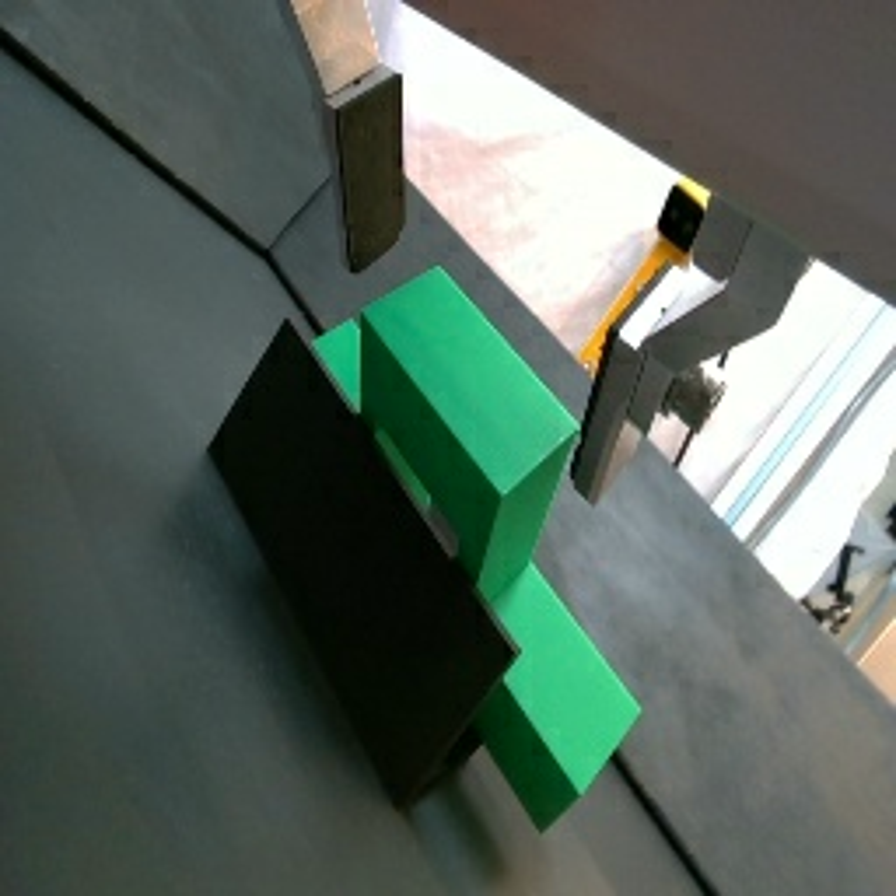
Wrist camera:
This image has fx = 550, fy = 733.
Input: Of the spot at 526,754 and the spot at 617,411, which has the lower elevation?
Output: The spot at 526,754 is lower.
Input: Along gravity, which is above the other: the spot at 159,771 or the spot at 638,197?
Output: The spot at 638,197 is higher.
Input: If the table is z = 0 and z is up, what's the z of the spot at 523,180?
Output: Its height is 0.226 m.
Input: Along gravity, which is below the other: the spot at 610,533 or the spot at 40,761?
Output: It's the spot at 40,761.
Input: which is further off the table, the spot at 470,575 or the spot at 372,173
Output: The spot at 372,173 is higher.
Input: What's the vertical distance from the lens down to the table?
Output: It's 0.087 m up.
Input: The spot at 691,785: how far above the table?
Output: It's 0.026 m up.
